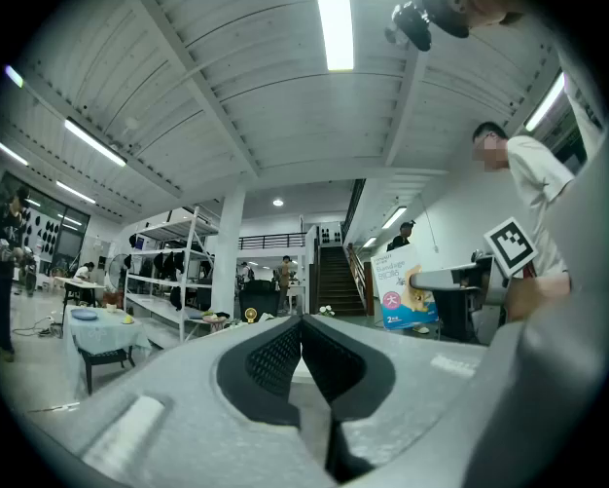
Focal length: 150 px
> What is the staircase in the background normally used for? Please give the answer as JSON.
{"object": "staircase", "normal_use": "walking up or down between floors"}
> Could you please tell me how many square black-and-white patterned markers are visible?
One marker
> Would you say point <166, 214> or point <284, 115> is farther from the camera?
point <166, 214>
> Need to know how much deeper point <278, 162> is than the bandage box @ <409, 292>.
6.4 ft
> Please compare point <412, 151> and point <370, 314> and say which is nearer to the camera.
point <412, 151>
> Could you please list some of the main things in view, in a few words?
Gripper jaws, staircase, shelving, tables, people, ceiling lights
